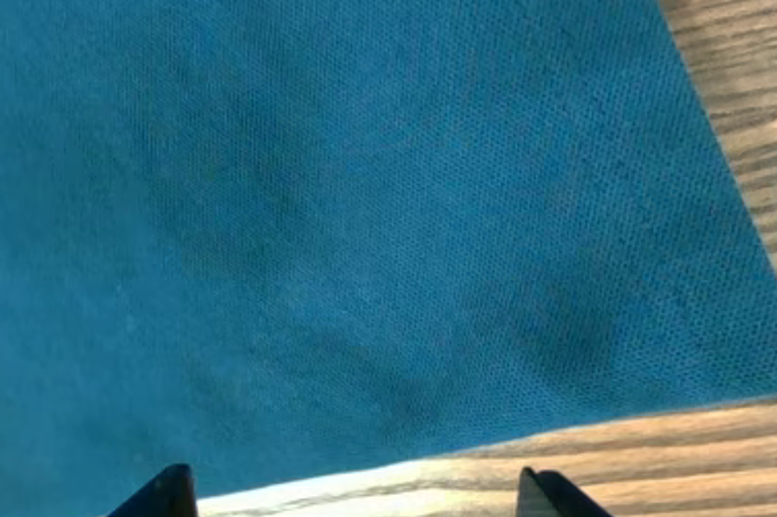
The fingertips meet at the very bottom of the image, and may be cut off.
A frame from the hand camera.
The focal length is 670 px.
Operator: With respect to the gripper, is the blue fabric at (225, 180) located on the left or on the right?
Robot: left
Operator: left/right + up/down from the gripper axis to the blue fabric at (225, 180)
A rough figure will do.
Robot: 4 cm to the left, then 2 cm up
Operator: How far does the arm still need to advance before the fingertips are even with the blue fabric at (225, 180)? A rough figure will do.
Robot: 8 cm
